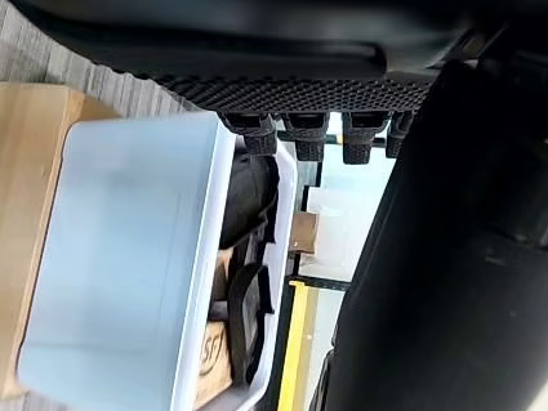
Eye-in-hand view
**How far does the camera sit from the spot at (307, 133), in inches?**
6.2

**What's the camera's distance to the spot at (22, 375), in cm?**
63.2

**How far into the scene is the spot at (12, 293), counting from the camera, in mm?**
659

